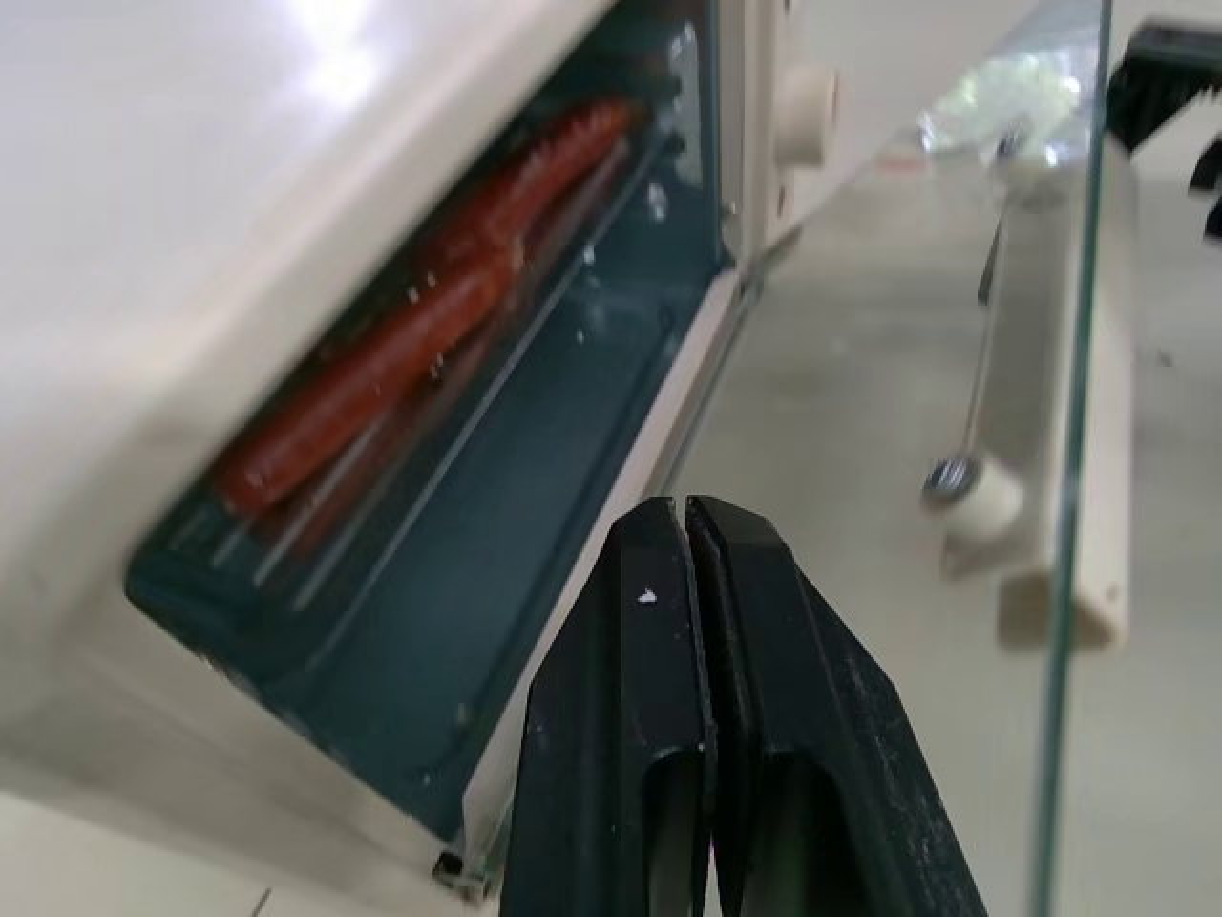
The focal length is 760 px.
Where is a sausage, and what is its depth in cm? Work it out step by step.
Position in the image: (337, 402)
Endpoints: (347, 347), (393, 401)
Size in pixels = sqrt((393 - 347)^2 + (401 - 347)^2) = 71 px
Actual size ≈ 1.7 cm
Depth = focal length * actual size / size in pixels = 760 * 1.7 / 71 = 18.2 cm
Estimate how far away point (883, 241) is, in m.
0.355
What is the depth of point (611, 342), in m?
0.316
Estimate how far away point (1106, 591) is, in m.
0.110
